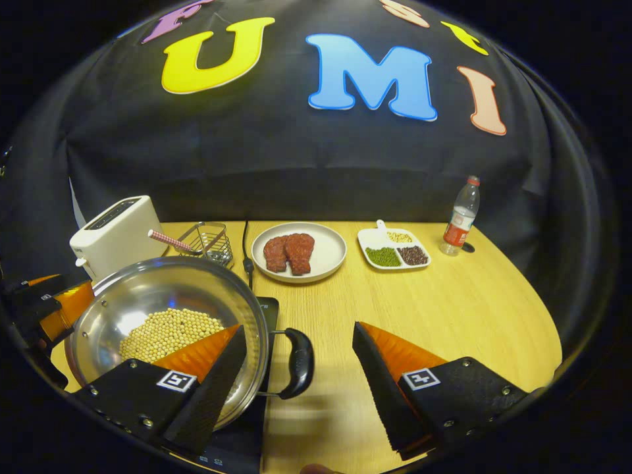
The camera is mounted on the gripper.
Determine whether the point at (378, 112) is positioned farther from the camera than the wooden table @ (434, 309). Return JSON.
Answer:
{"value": true}
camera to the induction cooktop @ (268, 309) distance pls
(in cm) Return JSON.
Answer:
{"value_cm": 27.6}
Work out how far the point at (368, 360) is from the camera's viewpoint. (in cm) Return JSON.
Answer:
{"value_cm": 10.4}
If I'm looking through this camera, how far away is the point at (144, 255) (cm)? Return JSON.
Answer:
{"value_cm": 36.4}
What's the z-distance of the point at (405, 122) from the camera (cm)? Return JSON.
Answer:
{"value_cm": 43.2}
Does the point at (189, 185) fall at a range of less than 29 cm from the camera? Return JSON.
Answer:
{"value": false}
